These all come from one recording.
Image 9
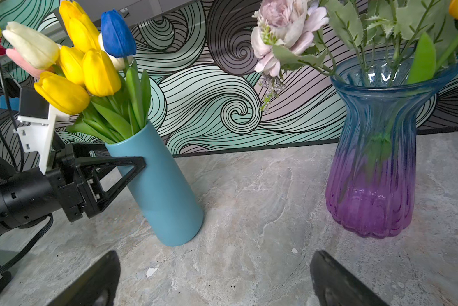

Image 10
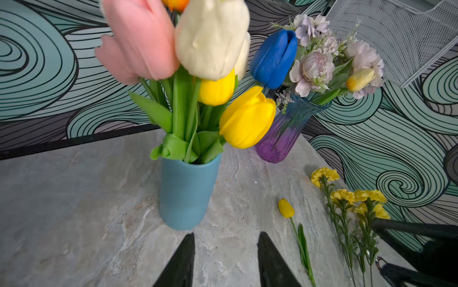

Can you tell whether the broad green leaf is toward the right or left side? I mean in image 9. right
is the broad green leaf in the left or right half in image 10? left
